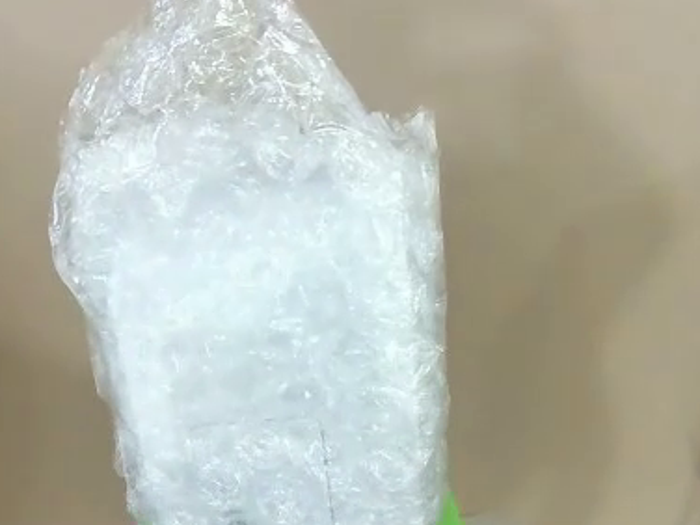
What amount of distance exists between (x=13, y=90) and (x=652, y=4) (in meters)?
0.173

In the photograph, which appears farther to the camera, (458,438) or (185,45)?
(458,438)

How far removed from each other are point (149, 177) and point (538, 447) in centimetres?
14.7

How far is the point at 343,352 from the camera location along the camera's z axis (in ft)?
0.309

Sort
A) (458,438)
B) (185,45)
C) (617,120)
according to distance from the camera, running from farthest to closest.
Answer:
1. (458,438)
2. (617,120)
3. (185,45)

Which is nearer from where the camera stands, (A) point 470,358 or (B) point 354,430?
(B) point 354,430

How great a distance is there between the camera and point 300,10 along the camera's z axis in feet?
0.527

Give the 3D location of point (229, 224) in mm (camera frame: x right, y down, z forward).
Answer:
(-16, -5, 89)

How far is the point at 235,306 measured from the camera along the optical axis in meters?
0.092

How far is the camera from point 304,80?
0.282 feet

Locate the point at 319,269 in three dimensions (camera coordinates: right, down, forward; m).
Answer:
(-0.004, 0.001, 0.091)

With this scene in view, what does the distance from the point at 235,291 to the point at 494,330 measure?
0.106m

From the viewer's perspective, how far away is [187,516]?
0.319ft

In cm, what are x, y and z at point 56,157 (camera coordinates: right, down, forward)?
(-7.8, -2.9, 16.8)

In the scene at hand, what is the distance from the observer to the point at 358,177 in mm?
89

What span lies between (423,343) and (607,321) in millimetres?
105

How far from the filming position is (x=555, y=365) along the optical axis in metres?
0.184

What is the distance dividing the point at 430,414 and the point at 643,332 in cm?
11.0

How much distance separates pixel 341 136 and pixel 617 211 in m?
0.113

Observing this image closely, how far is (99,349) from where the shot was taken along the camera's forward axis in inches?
3.73

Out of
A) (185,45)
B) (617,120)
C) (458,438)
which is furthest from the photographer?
(458,438)

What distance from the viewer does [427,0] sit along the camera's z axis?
0.526 feet

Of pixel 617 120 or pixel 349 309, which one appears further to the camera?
pixel 617 120
